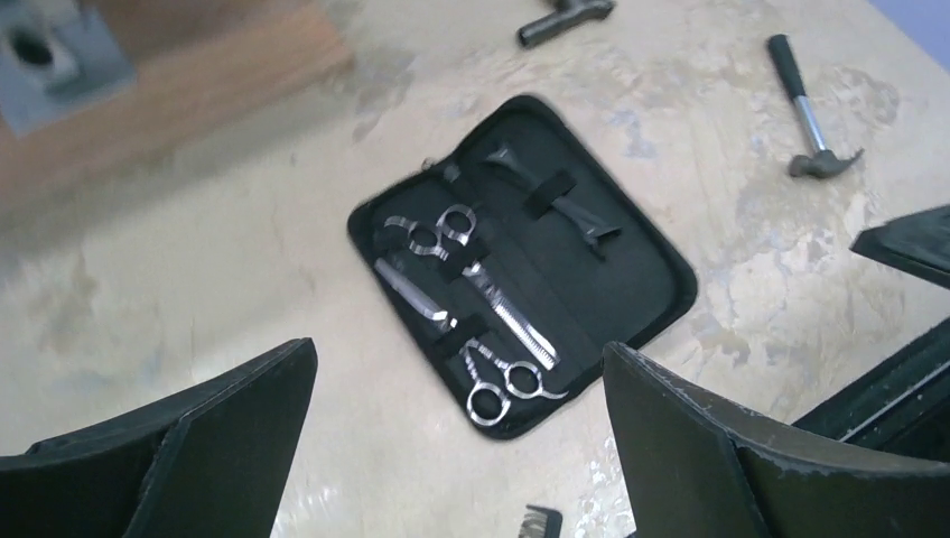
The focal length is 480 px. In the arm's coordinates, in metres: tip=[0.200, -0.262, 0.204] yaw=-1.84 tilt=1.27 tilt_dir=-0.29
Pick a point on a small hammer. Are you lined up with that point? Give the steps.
Small hammer: at (822, 165)
Where the gripper would land if lowered vertically: (449, 427)
Offset right in the image ≈ 0.320 m
Offset up in the image ≈ 0.219 m
Image right, in the arm's axes = (cos(yaw), sin(yaw)) = (cos(-1.84), sin(-1.84)) = (-0.266, -0.964)
Image up, in the arm's axes = (-sin(yaw), cos(yaw)) = (0.964, -0.266)
Move = offset right × image right + offset up × image up = 0.320 × (-0.266, -0.964) + 0.219 × (0.964, -0.266) = (0.126, -0.367) m
Target = tip + move = (0.200, -0.262) + (0.126, -0.367) = (0.326, -0.629) m
Distance to move = √(0.126² + (-0.367)²) = 0.388 m
Lined up (within 0.02 m)? 0.388 ≥ 0.02, so no
